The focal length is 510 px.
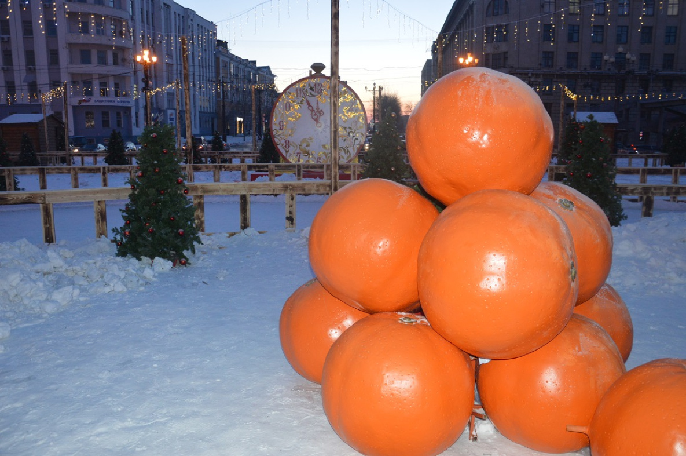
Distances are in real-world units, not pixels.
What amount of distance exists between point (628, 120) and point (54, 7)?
58.9 meters

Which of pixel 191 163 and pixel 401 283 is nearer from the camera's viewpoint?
pixel 401 283

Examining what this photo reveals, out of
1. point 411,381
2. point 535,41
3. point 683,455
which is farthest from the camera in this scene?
point 535,41

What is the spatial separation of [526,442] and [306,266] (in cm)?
495

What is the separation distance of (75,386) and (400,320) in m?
2.60

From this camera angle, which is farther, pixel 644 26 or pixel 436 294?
pixel 644 26

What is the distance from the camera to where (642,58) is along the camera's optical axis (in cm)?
5509

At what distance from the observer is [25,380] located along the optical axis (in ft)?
13.1

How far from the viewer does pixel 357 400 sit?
291cm

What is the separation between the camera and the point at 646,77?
54344 millimetres

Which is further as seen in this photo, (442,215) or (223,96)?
(223,96)

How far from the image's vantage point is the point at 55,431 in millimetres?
3295

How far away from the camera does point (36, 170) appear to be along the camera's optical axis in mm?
16219

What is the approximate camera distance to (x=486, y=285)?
267 centimetres

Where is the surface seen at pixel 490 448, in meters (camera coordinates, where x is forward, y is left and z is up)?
(3.20, -0.92, -1.38)

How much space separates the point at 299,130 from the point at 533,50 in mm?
45320

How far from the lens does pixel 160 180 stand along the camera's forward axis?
25.6 ft

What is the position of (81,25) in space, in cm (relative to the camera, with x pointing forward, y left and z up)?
(5256, 2689, 2082)

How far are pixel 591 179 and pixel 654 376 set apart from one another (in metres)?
9.31

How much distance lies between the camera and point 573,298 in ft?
9.38

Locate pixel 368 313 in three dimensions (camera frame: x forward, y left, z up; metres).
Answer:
(3.66, -0.18, -0.61)

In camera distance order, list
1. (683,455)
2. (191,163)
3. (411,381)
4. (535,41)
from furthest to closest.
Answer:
1. (535,41)
2. (191,163)
3. (411,381)
4. (683,455)

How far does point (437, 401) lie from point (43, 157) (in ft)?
105
